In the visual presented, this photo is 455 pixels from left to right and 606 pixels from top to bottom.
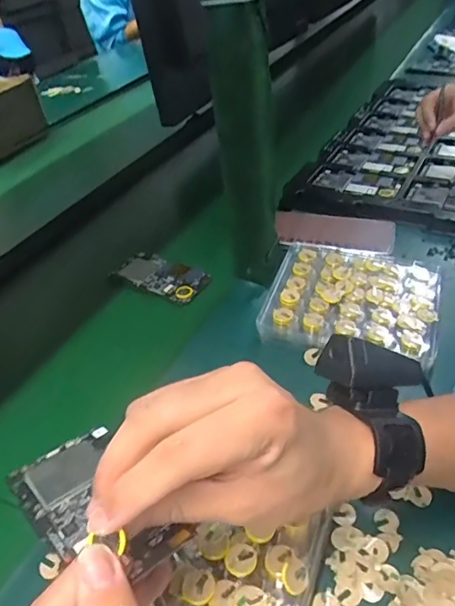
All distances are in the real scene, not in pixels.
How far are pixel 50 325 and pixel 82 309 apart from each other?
0.075m

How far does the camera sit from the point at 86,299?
1.077m

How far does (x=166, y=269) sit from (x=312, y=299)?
0.665ft

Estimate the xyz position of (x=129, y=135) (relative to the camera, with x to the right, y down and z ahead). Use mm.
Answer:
(-177, -302, 940)

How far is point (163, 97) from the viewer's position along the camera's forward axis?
87.5 centimetres

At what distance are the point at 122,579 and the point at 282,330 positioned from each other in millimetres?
321

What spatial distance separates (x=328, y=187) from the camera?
74.1 centimetres

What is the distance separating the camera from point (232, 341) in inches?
22.94

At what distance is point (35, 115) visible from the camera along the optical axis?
3.484ft

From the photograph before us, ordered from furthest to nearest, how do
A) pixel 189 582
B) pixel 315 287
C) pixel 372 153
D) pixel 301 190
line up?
pixel 372 153
pixel 301 190
pixel 315 287
pixel 189 582

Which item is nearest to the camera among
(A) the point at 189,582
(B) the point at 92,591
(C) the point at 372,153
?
(B) the point at 92,591

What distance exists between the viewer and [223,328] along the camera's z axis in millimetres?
580

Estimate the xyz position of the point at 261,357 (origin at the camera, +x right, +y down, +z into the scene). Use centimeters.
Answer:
(3.9, 6.2, 58.1)

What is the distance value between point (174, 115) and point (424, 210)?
1.488 ft

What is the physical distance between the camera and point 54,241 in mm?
1066

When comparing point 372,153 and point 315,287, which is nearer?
point 315,287

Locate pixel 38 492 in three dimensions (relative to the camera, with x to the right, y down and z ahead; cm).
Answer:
(-11.0, 11.0, 29.7)

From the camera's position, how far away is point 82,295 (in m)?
1.075

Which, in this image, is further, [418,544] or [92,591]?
[418,544]

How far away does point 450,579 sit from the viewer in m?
0.328

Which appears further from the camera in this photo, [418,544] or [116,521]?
[418,544]

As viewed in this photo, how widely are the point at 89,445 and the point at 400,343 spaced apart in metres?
0.298

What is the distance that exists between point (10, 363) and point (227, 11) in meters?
0.891
